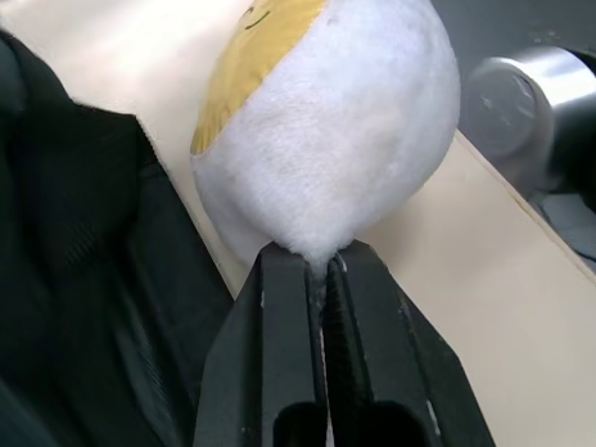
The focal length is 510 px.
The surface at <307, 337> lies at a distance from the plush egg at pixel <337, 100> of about 4 cm.
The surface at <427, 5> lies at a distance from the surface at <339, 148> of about 5 cm.
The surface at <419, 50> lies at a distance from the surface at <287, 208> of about 4 cm.
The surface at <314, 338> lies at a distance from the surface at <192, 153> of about 6 cm.
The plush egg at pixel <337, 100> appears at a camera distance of 9 cm.
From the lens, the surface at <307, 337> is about 7 cm away.
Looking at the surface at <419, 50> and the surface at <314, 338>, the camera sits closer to the surface at <314, 338>.
